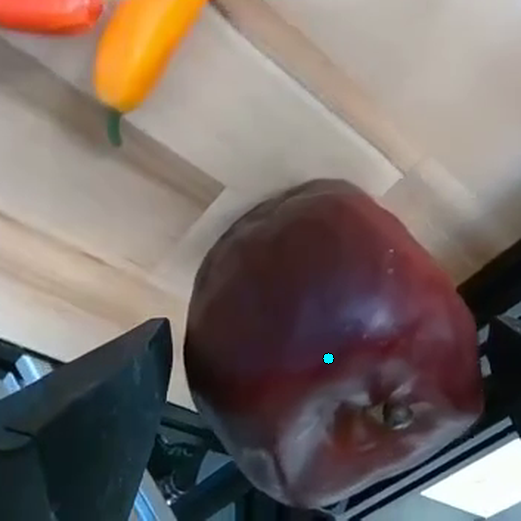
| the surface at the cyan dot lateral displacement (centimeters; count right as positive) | -0.4 |
